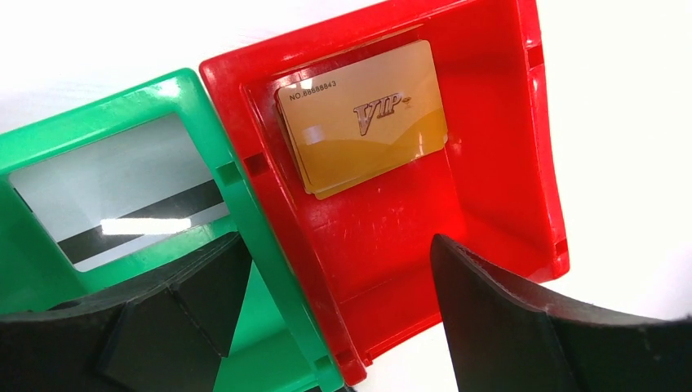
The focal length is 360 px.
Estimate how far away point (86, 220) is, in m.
0.180
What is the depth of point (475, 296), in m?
0.094
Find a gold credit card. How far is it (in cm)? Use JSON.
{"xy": [364, 113], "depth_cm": 17.3}
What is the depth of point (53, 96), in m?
0.162
